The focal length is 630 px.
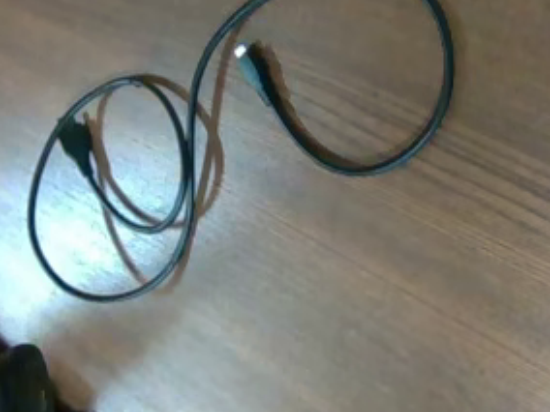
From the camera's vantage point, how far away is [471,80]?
1.103 ft

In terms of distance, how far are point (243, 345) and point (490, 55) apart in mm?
258

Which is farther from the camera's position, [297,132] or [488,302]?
[297,132]

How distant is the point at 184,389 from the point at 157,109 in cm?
21.1

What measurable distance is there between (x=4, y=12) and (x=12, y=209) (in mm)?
173

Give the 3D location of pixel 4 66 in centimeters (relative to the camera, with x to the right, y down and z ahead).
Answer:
(-23.5, -12.3, 56.0)

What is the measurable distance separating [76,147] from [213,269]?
16.0cm

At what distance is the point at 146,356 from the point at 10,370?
0.436 m

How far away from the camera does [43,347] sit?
0.580 meters

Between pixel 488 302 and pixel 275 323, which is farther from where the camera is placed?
pixel 275 323

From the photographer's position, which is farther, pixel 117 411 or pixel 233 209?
pixel 117 411

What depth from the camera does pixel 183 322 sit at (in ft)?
1.580

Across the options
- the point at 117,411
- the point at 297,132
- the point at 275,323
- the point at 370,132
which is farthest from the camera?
the point at 117,411

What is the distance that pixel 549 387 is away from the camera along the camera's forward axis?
0.338 meters

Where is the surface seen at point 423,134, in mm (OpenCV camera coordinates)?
(85, -41, 354)

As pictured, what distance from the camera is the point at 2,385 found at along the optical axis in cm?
8.6

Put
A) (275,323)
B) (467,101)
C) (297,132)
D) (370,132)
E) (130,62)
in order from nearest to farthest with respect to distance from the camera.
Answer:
(467,101) < (370,132) < (297,132) < (275,323) < (130,62)

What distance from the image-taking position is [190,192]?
0.459m

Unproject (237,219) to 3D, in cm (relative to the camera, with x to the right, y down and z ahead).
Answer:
(-2.5, 0.9, 44.0)

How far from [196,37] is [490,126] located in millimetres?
215

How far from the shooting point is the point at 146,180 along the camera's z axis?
0.483 meters

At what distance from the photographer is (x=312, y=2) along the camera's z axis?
0.384 metres

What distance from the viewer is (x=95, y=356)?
54.2 centimetres
